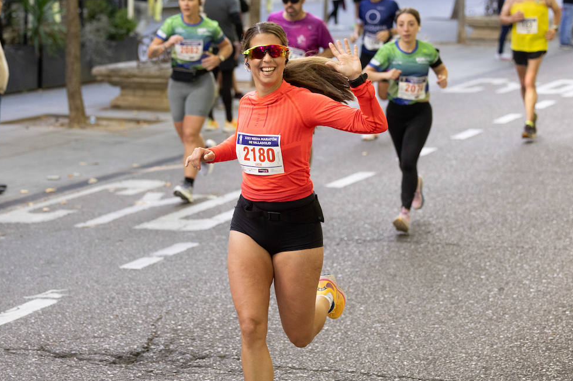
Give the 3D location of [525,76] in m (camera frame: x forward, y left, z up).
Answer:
(13.20, -2.82, 1.34)

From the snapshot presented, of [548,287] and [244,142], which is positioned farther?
[548,287]

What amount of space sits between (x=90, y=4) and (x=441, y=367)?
622 inches

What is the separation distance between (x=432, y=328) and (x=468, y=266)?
151 cm

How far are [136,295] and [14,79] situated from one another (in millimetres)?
11741

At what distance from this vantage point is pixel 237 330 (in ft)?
20.1

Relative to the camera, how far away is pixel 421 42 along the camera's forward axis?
8.83 m

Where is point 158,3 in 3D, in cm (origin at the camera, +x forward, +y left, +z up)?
(3290, 378, 554)

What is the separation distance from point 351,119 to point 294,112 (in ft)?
0.77

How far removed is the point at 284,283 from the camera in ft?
14.9

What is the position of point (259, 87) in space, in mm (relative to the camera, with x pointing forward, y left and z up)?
(4659, 111, 433)

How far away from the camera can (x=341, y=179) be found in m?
10.9

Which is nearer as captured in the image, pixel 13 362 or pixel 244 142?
pixel 244 142

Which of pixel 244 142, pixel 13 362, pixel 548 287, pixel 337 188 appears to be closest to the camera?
pixel 244 142

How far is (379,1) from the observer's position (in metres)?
13.1

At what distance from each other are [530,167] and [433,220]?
8.77 ft

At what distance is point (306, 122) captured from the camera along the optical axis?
461 centimetres

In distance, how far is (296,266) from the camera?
451 cm

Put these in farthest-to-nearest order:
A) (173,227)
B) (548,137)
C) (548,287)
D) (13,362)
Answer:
1. (548,137)
2. (173,227)
3. (548,287)
4. (13,362)

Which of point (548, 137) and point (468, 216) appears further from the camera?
point (548, 137)

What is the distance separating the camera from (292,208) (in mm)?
4551

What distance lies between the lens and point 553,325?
245 inches

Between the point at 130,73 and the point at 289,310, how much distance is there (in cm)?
1173
